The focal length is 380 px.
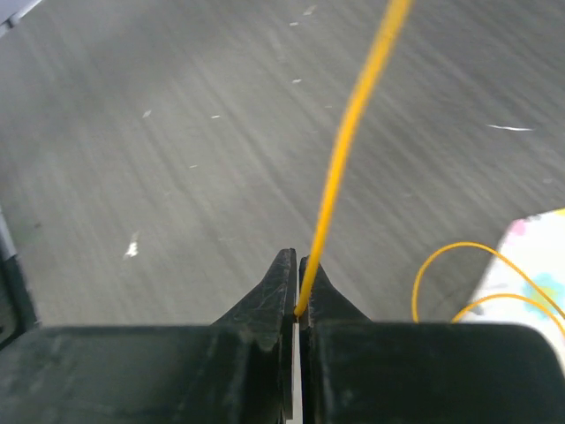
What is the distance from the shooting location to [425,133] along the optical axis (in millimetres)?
262

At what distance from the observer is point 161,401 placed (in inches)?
1.23

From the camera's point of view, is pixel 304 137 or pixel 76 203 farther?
pixel 76 203

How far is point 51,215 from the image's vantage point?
0.353m

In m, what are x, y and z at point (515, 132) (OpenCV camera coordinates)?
(0.154, -0.053, 0.242)

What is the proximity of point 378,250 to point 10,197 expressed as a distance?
0.348 meters

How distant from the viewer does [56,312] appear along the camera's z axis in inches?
12.74

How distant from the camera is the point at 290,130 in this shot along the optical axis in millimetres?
297

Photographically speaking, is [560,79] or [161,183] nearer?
[560,79]

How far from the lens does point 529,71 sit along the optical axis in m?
0.249

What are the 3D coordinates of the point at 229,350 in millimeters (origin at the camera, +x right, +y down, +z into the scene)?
(-5, 13, 35)

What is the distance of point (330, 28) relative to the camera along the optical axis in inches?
12.18

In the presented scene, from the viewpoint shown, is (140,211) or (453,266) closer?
(453,266)

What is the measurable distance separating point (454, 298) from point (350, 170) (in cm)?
11.0

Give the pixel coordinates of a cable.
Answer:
[351, 132]

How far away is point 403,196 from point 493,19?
5.79 inches

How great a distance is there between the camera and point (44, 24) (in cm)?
42.9

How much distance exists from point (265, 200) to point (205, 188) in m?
0.053
